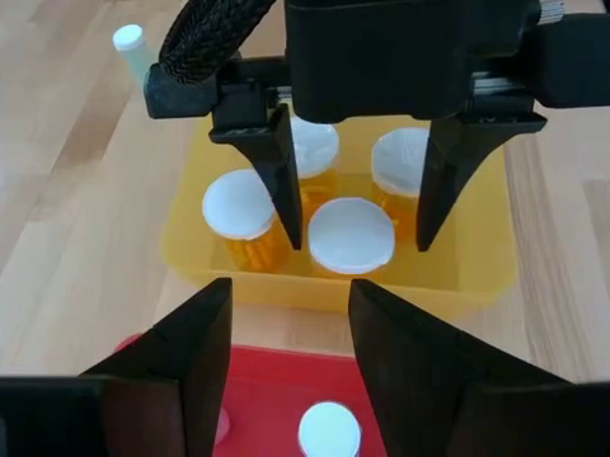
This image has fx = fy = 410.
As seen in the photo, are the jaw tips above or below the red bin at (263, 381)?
In the photo, the jaw tips are above the red bin at (263, 381).

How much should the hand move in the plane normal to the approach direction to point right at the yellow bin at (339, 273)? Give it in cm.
In the end effector's frame, pointing the fingers straight at the yellow bin at (339, 273) calls for a shift of 3.5cm to the right and 3.7cm down.

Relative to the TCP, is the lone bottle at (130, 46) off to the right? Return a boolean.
False

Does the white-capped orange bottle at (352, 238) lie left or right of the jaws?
That's right.

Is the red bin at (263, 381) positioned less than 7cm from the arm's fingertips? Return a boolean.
False

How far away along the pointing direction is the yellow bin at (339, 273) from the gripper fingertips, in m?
About 0.097m along the axis.

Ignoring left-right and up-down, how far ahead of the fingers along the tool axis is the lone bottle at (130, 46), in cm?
It's 29.2cm.

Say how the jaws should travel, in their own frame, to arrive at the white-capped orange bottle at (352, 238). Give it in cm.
It's 4.2cm to the right, 2.0cm down and 10.5cm forward.

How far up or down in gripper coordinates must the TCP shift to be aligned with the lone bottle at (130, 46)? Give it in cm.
The up/down move of the end effector in its own frame that lines it up with the lone bottle at (130, 46) is 8.7cm up.

